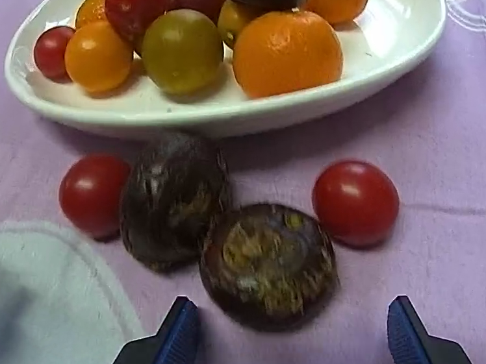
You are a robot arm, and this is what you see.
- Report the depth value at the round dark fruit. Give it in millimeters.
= 115
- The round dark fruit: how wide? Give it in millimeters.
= 41
